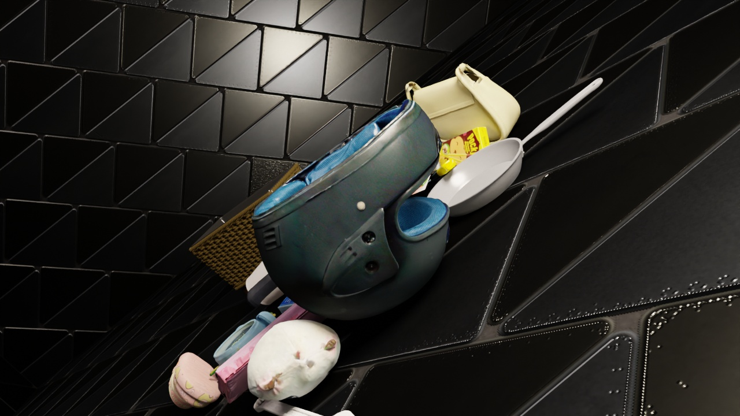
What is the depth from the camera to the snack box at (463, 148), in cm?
111.9
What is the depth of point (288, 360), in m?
0.715
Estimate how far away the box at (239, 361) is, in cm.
84.8
